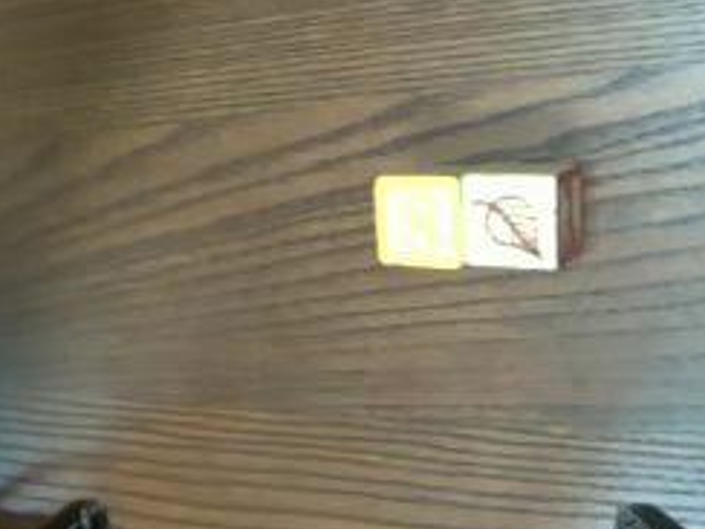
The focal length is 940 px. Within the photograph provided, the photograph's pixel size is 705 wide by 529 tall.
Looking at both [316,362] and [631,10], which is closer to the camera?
[631,10]

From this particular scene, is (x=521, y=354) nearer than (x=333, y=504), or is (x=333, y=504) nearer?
(x=521, y=354)

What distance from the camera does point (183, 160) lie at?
38.6cm

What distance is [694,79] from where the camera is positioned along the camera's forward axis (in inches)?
11.15

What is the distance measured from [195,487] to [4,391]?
0.120 metres

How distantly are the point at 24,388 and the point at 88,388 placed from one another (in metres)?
0.044

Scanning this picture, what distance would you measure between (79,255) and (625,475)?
251mm

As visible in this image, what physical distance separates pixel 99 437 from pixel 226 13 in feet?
0.680

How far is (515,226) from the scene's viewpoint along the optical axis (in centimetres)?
28.9

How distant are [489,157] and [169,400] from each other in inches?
7.29

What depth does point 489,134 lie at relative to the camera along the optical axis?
31.9 cm

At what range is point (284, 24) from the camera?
0.350 metres

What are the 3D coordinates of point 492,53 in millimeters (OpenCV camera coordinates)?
(47, -71, 313)

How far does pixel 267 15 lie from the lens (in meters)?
0.353

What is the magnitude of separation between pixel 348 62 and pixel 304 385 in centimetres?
12.9

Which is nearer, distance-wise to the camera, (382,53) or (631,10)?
(631,10)

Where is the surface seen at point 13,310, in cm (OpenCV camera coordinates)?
(-16.4, 2.2, 45.4)

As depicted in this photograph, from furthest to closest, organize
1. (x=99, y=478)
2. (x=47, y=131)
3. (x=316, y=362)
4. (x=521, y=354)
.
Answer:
(x=99, y=478), (x=47, y=131), (x=316, y=362), (x=521, y=354)

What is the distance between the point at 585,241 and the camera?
31.0 centimetres

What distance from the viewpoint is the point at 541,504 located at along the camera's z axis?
0.337 metres

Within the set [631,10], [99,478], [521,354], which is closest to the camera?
[631,10]

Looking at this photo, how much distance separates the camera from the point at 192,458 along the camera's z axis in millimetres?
415

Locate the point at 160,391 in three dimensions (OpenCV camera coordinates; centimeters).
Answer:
(-8.5, 5.5, 41.7)
